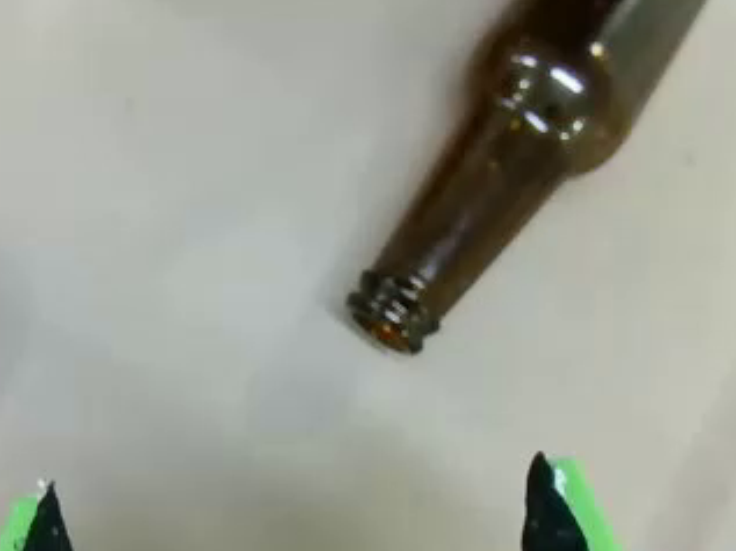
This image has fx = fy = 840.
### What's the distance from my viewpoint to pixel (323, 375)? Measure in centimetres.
25.7 centimetres

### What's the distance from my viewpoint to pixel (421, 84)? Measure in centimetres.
27.7 centimetres

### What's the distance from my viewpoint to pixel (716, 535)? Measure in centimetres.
28.5 centimetres

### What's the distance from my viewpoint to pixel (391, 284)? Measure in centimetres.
23.1 centimetres

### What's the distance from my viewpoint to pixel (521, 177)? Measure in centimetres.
23.8 centimetres

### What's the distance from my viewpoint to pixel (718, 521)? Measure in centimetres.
28.6 centimetres

